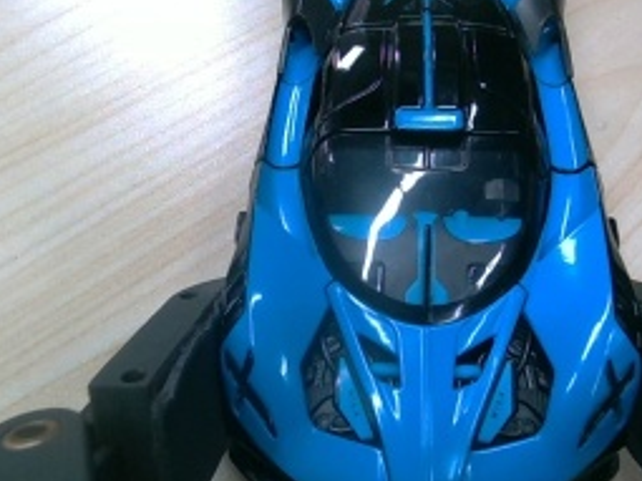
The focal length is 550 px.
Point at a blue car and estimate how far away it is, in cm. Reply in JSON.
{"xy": [434, 361], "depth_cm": 7.3}
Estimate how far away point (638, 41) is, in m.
0.155
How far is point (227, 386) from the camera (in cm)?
7.6
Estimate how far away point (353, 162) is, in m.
0.083
